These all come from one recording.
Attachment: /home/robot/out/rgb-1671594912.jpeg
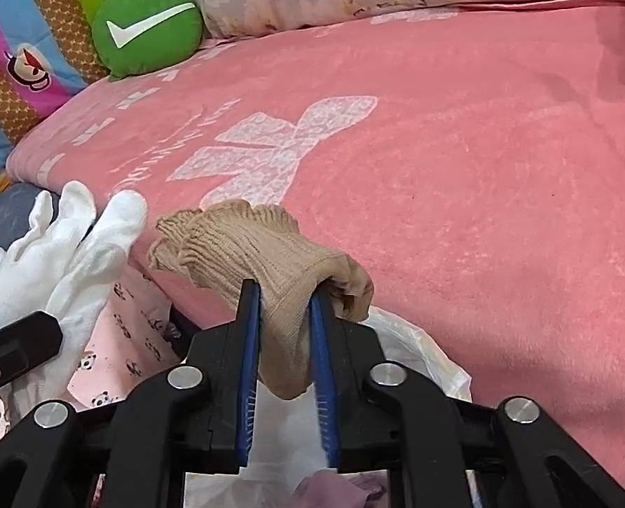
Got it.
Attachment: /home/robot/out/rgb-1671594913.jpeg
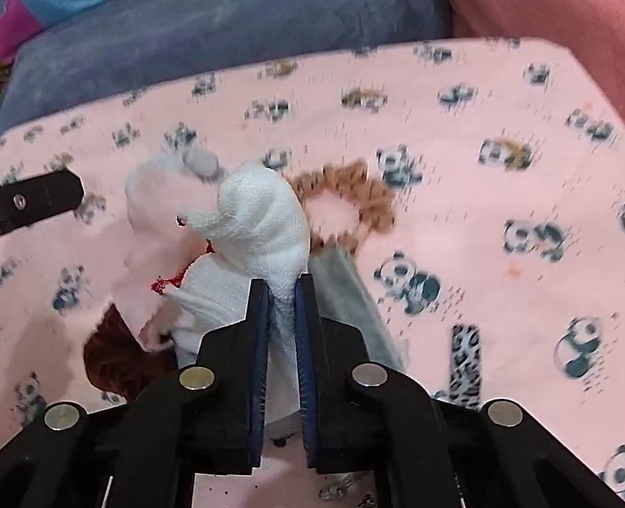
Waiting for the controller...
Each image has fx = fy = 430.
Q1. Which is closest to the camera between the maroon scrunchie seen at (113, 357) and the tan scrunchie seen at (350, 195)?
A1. maroon scrunchie

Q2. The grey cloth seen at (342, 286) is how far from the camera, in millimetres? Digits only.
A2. 183

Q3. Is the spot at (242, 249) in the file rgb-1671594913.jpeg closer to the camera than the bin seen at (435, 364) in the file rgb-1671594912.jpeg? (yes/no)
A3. yes

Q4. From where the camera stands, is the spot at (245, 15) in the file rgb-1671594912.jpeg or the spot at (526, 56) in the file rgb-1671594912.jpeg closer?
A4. spot at (526, 56) in the file rgb-1671594912.jpeg

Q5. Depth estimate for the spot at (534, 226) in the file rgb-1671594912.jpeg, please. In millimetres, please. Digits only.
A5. 317

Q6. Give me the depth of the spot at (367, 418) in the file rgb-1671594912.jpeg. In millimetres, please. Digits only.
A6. 75

